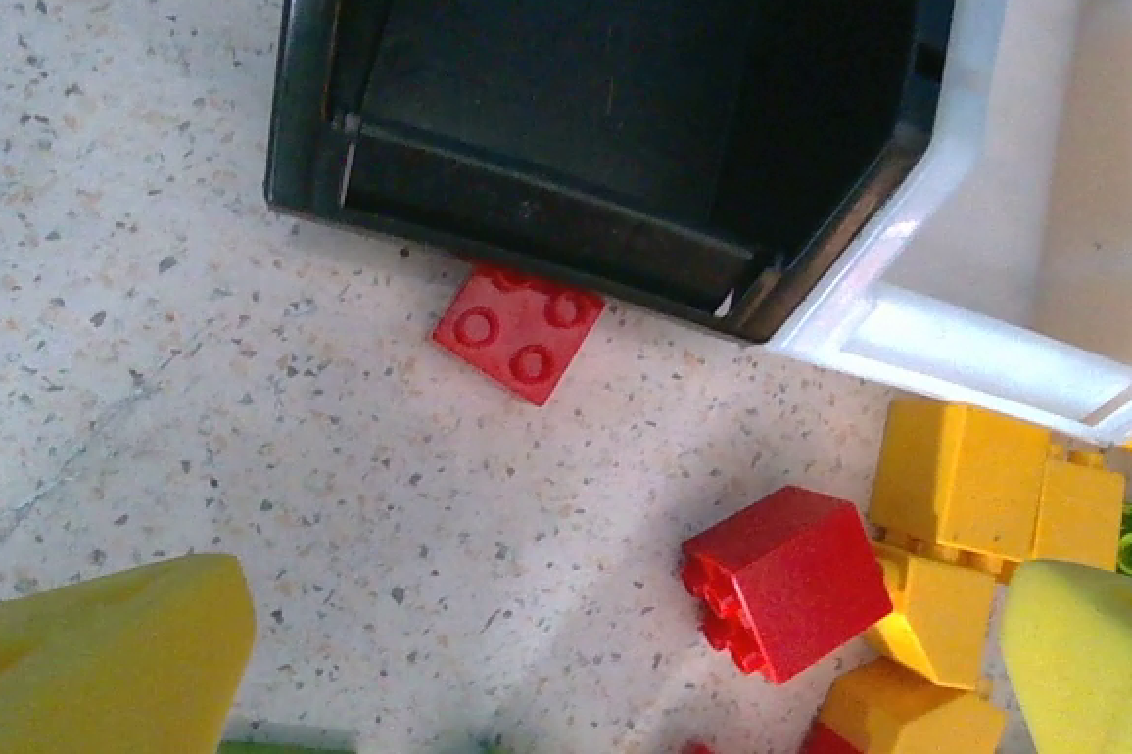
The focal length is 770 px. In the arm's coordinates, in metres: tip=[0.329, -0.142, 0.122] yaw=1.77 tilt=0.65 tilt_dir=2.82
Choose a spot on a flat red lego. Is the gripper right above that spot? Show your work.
Flat red lego: pixel (519, 333)
Where the gripper would land: (473, 483)
Error right in the picture ≈ 0.007 m
Error up in the picture ≈ 0.038 m
Picture right, in the arm's axes = (cos(yaw), sin(yaw)) = (cos(1.77), sin(1.77)) = (-0.198, 0.980)
Picture up, in the arm's axes = (-sin(yaw), cos(yaw)) = (-0.980, -0.198)
Move = error right × picture right + error up × picture up = 0.007 × (-0.198, 0.980) + 0.038 × (-0.980, -0.198) = (-0.039, -0.001) m
Goal = tip + move = (0.329, -0.142) + (-0.039, -0.001) = (0.290, -0.143) m
Distance to move = √((-0.039)² + (-0.001)²) = 0.039 m
Lined up (within 0.02 m)? 0.039 ≥ 0.02, so no
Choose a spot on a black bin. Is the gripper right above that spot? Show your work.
Black bin: pixel (613, 46)
Where the gripper would land: (473, 483)
Error right in the picture ≈ 0.035 m
Error up in the picture ≈ 0.119 m
Picture right, in the arm's axes = (cos(yaw), sin(yaw)) = (cos(1.77), sin(1.77)) = (-0.198, 0.980)
Picture up, in the arm's axes = (-sin(yaw), cos(yaw)) = (-0.980, -0.198)
Move = error right × picture right + error up × picture up = 0.035 × (-0.198, 0.980) + 0.119 × (-0.980, -0.198) = (-0.124, 0.011) m
Goal = tip + move = (0.329, -0.142) + (-0.124, 0.011) = (0.205, -0.131) m
Distance to move = √((-0.124)² + 0.011²) = 0.124 m
Lined up (within 0.02 m)? 0.124 ≥ 0.02, so no
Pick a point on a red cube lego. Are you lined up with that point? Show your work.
Red cube lego: pixel (790, 580)
Where the gripper would land: (473, 483)
Error right in the picture ≈ 0.072 m
Error up in the picture ≈ -0.023 m
Picture right, in the arm's axes = (cos(yaw), sin(yaw)) = (cos(1.77), sin(1.77)) = (-0.198, 0.980)
Picture up, in the arm's axes = (-sin(yaw), cos(yaw)) = (-0.980, -0.198)
Move = error right × picture right + error up × picture up = 0.072 × (-0.198, 0.980) + (-0.023) × (-0.980, -0.198) = (0.008, 0.075) m
Goal = tip + move = (0.329, -0.142) + (0.008, 0.075) = (0.337, -0.067) m
Distance to move = √(0.008² + 0.075²) = 0.075 m
Lined up (within 0.02 m)? 0.075 ≥ 0.02, so no
